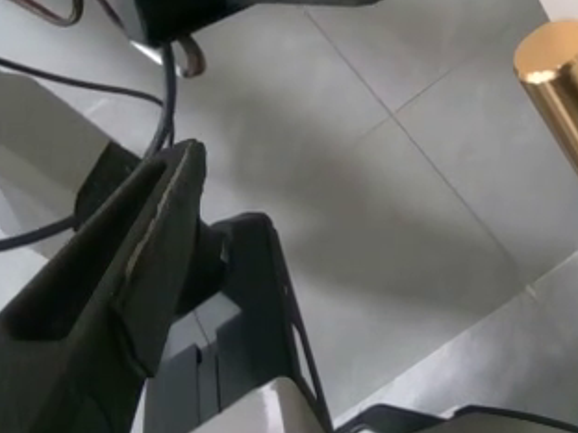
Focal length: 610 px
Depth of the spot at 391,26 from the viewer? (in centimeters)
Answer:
~60.9 centimeters
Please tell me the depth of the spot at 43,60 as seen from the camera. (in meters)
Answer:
~0.644 meters
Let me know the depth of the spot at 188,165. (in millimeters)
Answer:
~127 millimeters
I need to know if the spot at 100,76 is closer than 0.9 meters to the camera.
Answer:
yes
